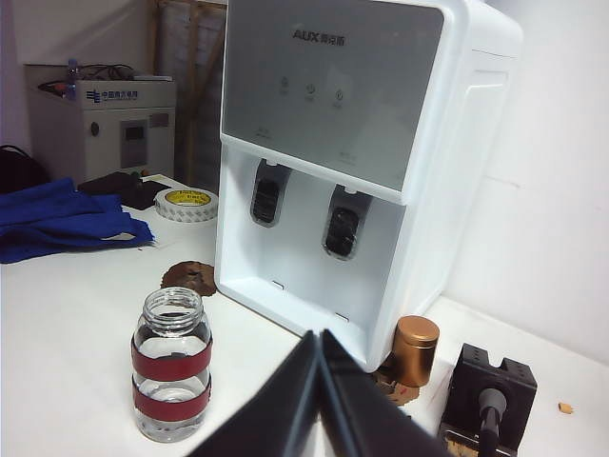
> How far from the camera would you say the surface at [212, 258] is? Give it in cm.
65.0 cm
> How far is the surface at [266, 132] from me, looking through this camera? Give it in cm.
44.6 cm
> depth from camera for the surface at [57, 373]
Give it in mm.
415 mm
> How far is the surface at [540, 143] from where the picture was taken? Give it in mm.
553 mm
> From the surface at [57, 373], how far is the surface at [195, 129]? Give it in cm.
183.7 cm
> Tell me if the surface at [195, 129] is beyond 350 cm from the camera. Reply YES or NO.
NO
